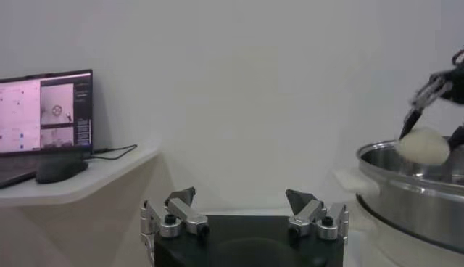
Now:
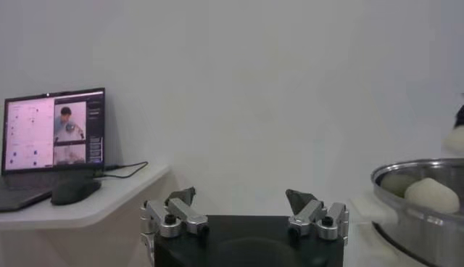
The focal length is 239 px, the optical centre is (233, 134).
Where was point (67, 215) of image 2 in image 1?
[50, 192]
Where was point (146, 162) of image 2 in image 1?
[136, 145]
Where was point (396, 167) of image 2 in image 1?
[383, 145]
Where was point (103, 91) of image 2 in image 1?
[91, 73]
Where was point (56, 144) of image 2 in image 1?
[43, 127]
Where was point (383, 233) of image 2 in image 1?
[365, 204]
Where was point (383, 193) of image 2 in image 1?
[368, 167]
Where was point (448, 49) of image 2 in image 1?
[439, 30]
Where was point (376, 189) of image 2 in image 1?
[361, 165]
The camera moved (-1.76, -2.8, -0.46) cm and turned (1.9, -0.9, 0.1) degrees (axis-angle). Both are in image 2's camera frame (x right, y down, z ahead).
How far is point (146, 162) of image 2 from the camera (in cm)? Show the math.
Same point in image 1: (136, 145)
Lens distortion: small
Corrected for the turn = (136, 145) rotated by (-1.9, 0.9, -0.1) degrees = (140, 153)
Parallax in y = 153 - 162 = -9 px, too small to triangulate
Depth by eye ~ 74.0 cm
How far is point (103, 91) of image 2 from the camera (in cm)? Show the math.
Same point in image 1: (91, 73)
Lens distortion: small
Corrected for the turn = (91, 73) rotated by (-1.9, 0.9, -0.1) degrees = (97, 82)
Parallax in y = 82 - 91 = -9 px, too small to triangulate
Depth by eye ~ 72.5 cm
